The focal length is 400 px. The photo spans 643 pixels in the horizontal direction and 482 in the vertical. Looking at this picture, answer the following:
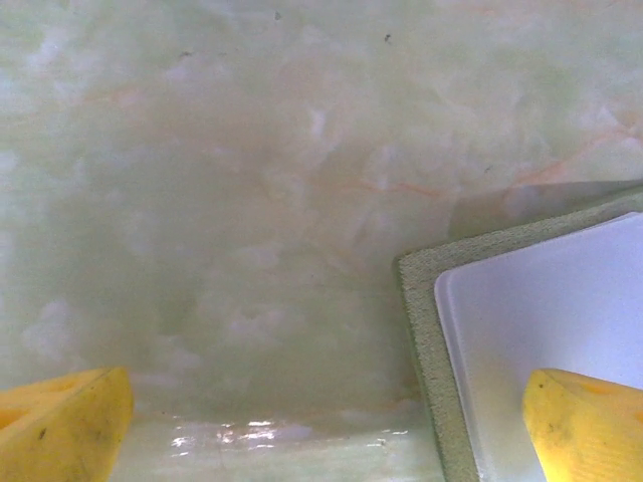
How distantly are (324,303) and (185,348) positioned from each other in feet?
0.123

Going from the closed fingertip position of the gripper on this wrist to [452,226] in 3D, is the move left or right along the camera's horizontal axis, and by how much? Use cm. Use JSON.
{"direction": "right", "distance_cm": 3.4}

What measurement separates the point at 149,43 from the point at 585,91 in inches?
4.57

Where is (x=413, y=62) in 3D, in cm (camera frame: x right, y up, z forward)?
(2.4, 4.7, 10.3)

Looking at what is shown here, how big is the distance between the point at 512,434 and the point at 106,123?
135mm

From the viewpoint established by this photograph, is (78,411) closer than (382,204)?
Yes

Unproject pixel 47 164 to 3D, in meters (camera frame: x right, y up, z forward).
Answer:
(-0.066, 0.019, 0.095)

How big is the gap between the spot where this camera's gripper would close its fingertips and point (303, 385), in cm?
1.4

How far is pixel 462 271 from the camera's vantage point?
0.105 metres

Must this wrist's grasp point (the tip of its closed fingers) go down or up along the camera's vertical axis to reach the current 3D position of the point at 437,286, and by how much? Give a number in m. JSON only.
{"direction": "up", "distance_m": 0.018}

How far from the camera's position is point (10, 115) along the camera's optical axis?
0.093 m

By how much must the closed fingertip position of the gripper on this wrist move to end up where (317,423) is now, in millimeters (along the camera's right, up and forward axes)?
(-2, -19, 11)

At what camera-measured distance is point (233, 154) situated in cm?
9.9

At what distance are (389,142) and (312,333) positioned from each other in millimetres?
54

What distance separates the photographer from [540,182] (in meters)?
0.108

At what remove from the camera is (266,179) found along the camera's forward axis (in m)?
0.101

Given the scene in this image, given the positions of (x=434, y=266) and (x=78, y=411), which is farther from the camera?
(x=434, y=266)

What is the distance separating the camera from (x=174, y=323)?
0.329 ft

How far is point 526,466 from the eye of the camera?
0.110 meters

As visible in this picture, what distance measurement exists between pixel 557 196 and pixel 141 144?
0.111 metres

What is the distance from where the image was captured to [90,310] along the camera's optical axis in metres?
0.098

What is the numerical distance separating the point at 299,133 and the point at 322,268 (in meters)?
0.035

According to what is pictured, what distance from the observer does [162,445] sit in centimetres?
10.2

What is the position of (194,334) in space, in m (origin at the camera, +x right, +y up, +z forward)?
(-0.033, -0.024, 0.101)
